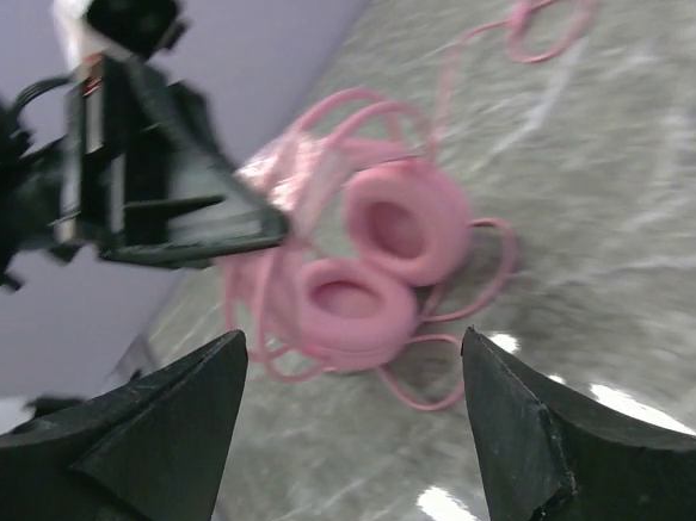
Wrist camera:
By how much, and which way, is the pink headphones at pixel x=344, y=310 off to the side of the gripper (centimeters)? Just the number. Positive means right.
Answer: -1.2
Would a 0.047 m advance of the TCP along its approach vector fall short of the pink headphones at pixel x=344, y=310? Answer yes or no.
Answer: yes
